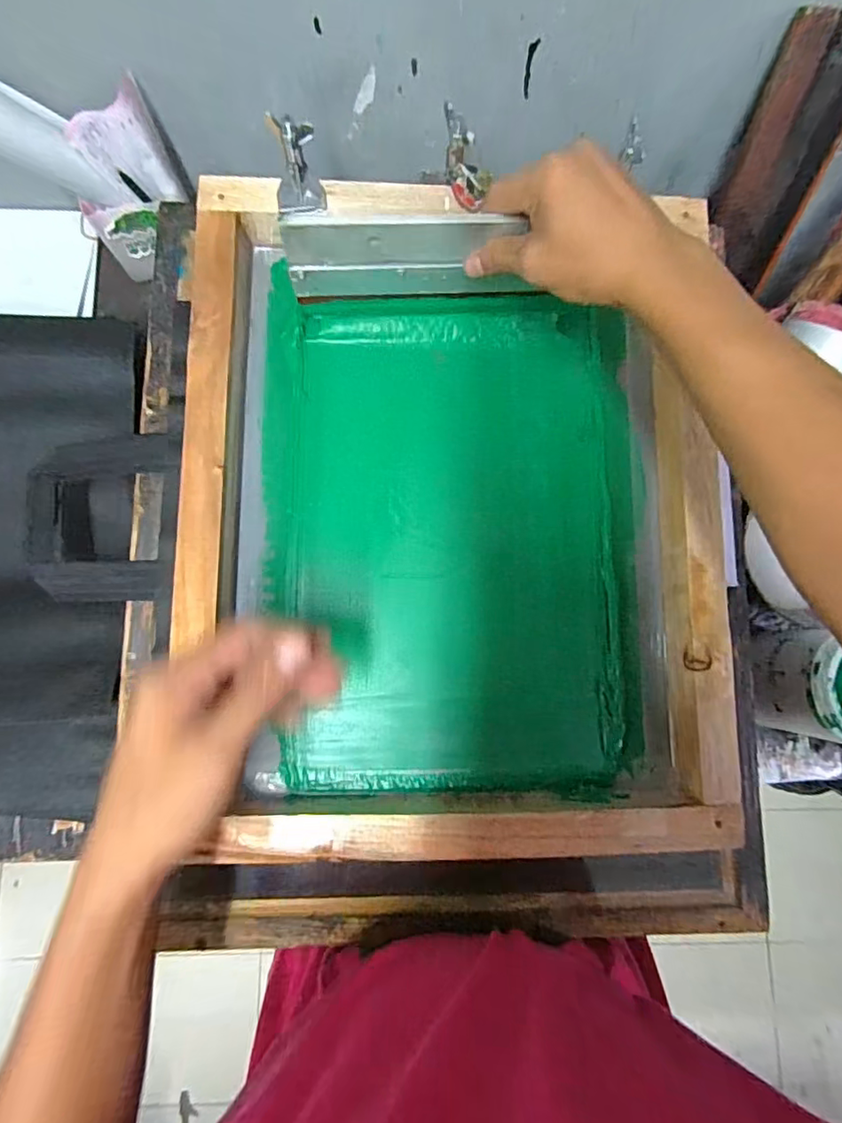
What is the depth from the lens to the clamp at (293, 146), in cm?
39.8
